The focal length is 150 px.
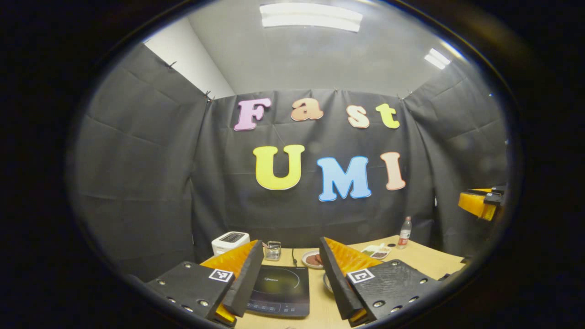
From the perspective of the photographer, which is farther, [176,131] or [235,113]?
[235,113]

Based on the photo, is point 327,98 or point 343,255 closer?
point 343,255

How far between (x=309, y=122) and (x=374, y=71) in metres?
2.08

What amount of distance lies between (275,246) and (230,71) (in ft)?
9.56

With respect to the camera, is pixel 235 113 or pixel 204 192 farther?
pixel 235 113

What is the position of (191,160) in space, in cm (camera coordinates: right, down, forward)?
(-81.8, -6.3, 97.9)

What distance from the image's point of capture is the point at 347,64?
172.5 centimetres

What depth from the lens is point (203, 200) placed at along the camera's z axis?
0.94 m

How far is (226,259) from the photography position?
90 mm

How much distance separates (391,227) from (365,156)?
2.235 ft

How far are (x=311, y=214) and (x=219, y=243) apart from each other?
614 millimetres

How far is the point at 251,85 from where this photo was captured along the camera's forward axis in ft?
7.55

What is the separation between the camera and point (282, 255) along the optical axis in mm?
746

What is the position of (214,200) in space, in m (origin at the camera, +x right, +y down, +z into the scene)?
(-0.576, 0.275, 0.943)

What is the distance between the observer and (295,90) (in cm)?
120.5

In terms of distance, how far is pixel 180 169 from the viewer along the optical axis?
0.85 metres

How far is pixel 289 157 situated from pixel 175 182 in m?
0.86

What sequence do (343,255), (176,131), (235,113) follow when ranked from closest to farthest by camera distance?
(343,255)
(176,131)
(235,113)

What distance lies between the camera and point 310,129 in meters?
1.07

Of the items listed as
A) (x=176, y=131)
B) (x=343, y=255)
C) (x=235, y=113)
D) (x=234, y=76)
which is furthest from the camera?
(x=234, y=76)

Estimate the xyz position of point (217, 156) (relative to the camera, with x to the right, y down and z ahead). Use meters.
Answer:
(-0.579, -0.092, 1.020)

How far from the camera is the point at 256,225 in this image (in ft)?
3.01

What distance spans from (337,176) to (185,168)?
1138 mm
